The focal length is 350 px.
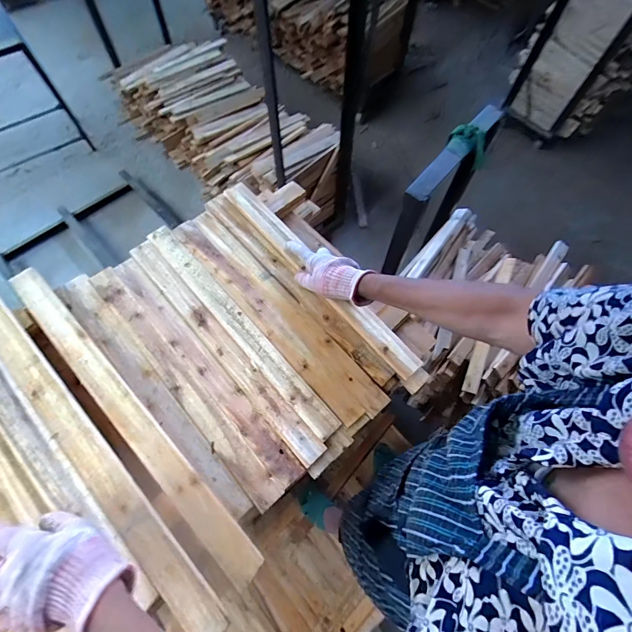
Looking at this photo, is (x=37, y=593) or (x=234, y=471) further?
(x=234, y=471)

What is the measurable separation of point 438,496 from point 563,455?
14.1 centimetres

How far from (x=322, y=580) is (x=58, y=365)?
3.714 feet

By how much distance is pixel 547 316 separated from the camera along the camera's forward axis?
36.6 centimetres

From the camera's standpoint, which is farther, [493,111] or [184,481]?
[493,111]

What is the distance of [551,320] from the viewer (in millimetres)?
358

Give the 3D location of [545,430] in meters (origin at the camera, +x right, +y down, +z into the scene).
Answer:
(0.185, 0.093, 0.279)

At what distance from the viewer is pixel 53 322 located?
0.554 m

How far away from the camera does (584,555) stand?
165 millimetres

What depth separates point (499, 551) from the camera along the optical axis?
235 millimetres

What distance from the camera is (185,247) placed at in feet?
2.135

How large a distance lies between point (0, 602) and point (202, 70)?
95.03 inches

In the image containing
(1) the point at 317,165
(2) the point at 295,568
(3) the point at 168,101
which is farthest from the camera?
(3) the point at 168,101

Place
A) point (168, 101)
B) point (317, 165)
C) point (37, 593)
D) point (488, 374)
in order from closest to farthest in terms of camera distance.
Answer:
point (37, 593) → point (488, 374) → point (317, 165) → point (168, 101)

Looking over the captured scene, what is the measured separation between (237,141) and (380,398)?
169.1 centimetres

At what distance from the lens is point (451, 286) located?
47.1 cm

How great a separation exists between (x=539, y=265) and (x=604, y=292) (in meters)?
1.160

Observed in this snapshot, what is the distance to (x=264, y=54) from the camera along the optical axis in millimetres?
1126

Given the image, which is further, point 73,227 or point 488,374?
point 73,227

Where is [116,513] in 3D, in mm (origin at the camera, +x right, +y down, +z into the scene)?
(-257, 254, 445)

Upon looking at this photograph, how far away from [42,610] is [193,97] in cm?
233.5

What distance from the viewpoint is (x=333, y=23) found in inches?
85.94

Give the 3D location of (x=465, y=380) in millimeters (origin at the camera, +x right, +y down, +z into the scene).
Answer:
(488, 210, 1129)
